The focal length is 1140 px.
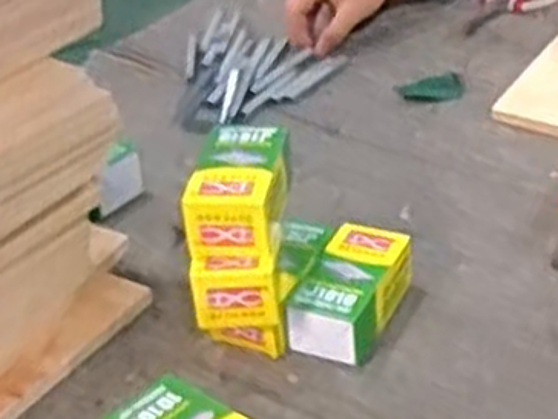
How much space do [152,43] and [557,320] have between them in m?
0.684

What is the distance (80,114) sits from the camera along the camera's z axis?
34.71 inches

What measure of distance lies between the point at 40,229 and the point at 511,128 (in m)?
0.521

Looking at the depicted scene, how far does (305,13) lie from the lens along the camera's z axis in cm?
135.9

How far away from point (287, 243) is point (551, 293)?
231mm

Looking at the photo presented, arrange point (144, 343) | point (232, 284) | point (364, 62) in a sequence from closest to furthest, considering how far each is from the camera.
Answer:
point (232, 284)
point (144, 343)
point (364, 62)

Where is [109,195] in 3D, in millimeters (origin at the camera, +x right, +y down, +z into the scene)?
(-163, -13, 1128)

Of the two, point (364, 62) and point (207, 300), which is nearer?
point (207, 300)

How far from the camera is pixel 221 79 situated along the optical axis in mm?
1332

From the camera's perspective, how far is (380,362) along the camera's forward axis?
914 millimetres

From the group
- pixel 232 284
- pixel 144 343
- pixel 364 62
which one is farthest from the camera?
pixel 364 62

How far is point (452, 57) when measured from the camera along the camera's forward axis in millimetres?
1346

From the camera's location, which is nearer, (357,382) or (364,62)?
(357,382)

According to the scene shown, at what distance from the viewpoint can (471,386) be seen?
34.46 inches

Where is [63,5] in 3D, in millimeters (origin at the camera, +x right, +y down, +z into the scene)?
(-160, -152, 887)

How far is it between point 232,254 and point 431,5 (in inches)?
27.67

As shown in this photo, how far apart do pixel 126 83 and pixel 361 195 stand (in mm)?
337

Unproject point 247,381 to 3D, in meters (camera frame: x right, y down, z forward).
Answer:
(-0.025, 0.138, 0.919)

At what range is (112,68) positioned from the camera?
1341 mm

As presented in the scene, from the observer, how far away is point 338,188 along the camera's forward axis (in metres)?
1.147

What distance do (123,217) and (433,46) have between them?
46.1 centimetres

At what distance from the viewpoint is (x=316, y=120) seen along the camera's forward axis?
1259 millimetres

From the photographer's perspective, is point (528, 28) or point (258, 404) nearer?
point (258, 404)
